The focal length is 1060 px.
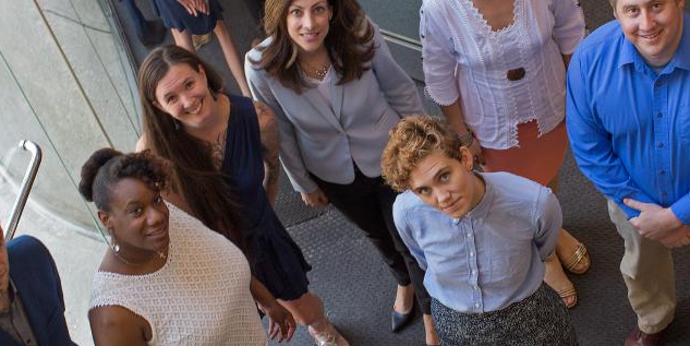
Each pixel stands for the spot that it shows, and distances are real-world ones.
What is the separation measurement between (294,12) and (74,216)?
157 cm

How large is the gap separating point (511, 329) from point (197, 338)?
819mm

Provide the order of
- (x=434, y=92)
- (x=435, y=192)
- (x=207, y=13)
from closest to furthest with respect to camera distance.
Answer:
(x=435, y=192) < (x=434, y=92) < (x=207, y=13)

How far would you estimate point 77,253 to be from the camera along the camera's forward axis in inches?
155

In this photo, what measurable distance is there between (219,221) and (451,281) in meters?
0.65

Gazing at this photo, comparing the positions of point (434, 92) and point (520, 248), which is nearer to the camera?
point (520, 248)

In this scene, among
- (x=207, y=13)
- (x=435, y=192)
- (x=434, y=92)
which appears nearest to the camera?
(x=435, y=192)

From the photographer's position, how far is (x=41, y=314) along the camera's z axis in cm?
250

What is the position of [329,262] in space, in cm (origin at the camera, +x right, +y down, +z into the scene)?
(-6, 34, 402)

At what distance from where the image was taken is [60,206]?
387cm

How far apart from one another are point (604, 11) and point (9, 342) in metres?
3.14

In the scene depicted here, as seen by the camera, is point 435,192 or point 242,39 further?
point 242,39

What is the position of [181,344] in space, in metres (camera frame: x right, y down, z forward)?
(-0.38, 0.40, 2.45)

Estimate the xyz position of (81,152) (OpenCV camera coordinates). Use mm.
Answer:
(-967, -76, 3867)

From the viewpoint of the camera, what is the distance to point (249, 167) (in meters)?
2.88

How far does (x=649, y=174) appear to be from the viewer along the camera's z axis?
9.12 feet

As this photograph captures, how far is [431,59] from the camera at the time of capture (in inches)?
123

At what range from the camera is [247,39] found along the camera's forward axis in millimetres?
3991

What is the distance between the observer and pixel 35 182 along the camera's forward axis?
371 centimetres

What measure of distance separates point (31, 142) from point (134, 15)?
2.73ft

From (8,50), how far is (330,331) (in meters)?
1.39

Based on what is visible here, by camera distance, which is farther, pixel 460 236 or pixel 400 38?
pixel 400 38

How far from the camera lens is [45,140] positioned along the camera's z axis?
11.8 feet
